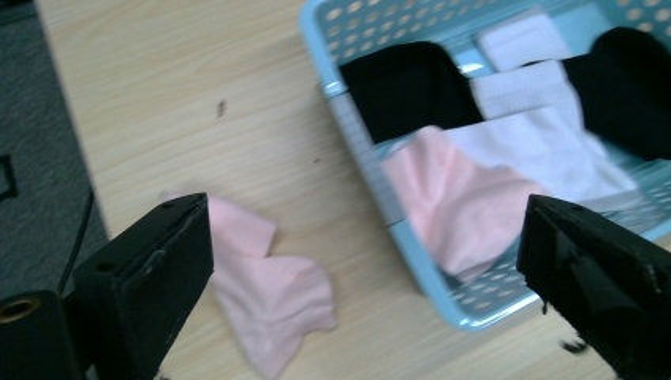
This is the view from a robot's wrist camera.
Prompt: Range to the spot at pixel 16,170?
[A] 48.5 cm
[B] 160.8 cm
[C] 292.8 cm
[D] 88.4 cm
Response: D

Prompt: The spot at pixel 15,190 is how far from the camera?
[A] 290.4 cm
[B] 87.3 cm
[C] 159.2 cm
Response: B

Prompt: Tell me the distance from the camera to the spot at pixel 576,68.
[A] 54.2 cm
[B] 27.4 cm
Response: B

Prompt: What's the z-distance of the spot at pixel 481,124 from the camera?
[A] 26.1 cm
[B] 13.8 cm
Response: A

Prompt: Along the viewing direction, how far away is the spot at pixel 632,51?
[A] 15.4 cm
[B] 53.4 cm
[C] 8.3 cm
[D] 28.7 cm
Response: D

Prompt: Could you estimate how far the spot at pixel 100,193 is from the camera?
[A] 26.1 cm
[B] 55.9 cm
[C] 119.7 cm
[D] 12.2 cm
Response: A

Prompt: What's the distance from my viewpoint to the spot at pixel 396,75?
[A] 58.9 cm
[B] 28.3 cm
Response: B

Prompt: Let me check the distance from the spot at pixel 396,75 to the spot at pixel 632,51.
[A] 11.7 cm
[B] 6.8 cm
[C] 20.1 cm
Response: C

